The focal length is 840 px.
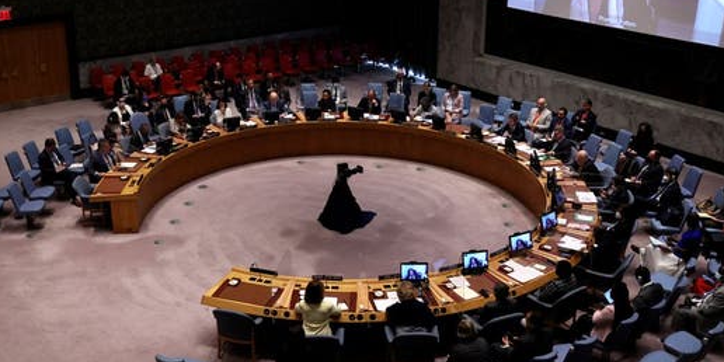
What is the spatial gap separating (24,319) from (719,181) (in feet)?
39.4

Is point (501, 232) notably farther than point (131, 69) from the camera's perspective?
No

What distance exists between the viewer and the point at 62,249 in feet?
41.8

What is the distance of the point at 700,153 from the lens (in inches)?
627

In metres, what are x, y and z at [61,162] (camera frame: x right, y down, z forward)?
(-5.25, -0.33, 14.80)

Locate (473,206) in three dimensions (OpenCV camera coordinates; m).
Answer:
(1.93, 0.45, 14.43)

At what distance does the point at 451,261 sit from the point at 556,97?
25.3ft

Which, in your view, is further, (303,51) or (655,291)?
(303,51)

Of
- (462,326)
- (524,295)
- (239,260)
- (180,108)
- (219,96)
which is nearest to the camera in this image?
(462,326)

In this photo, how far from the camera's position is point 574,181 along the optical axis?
13160 millimetres

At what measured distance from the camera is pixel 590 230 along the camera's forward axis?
11.4m

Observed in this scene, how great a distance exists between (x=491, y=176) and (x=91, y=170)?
6.96 metres

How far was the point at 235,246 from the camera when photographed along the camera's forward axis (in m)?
12.9

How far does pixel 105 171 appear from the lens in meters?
14.3

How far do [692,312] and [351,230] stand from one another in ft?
18.0

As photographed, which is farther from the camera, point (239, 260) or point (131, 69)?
point (131, 69)

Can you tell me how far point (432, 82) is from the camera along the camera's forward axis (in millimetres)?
22275

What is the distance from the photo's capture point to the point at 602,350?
9504 millimetres

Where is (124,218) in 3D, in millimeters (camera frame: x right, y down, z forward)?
(-3707, 581, 13192)

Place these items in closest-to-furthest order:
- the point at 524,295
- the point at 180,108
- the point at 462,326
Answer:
the point at 462,326
the point at 524,295
the point at 180,108

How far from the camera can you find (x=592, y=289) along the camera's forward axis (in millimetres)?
10262

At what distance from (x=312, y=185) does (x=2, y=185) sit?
554cm

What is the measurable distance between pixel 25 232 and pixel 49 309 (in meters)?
2.72
